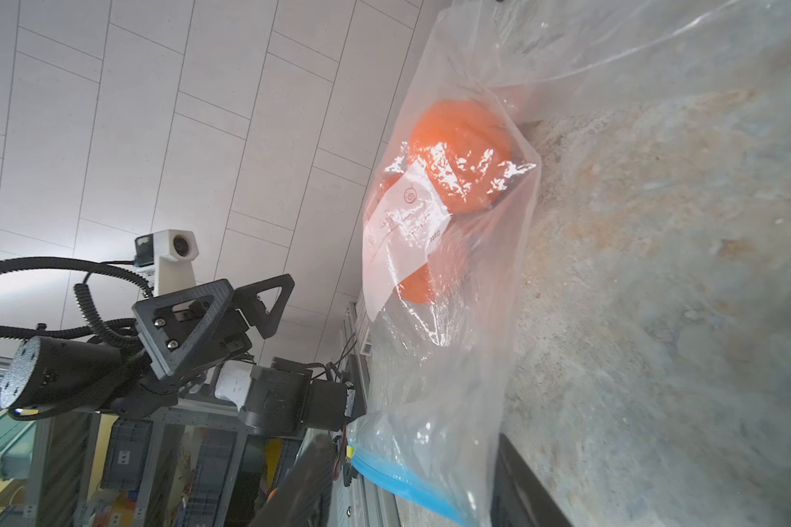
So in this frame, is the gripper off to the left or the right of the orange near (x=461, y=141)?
Left
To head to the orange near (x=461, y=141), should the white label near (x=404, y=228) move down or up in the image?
Up
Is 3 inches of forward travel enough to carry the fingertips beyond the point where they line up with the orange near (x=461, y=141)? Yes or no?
No
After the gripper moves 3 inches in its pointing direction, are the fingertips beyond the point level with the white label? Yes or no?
No
